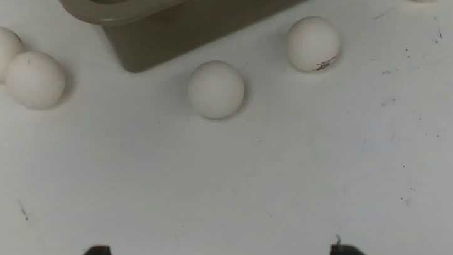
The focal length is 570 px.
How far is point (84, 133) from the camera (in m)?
0.400
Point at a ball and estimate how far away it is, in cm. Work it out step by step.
Location: (215, 82)
Endpoints: (216, 61), (216, 118)
Size in pixels = 118 - 61 = 57 px
Actual size: about 3.9 cm
Distance from the camera = focal length * actual size / size in pixels = 570 * 3.9 / 57 = 39.0 cm
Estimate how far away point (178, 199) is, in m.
0.370
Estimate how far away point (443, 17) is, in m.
0.466
